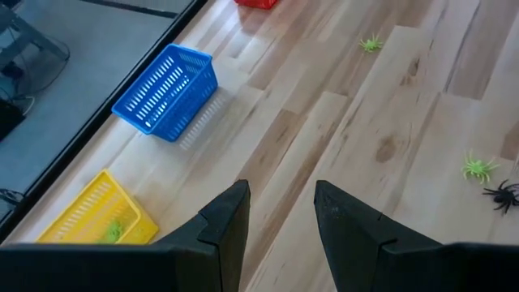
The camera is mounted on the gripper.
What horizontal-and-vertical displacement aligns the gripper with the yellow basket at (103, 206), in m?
Left 0.238 m, down 0.151 m.

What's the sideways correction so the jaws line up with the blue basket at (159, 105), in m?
Left 0.194 m.

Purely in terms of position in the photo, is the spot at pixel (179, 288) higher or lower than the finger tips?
Lower.

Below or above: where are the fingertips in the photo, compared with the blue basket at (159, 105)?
Below.

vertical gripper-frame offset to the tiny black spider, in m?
Down 0.073 m.

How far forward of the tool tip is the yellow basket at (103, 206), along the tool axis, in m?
0.226 m.

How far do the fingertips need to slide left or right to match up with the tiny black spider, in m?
Right 0.224 m.

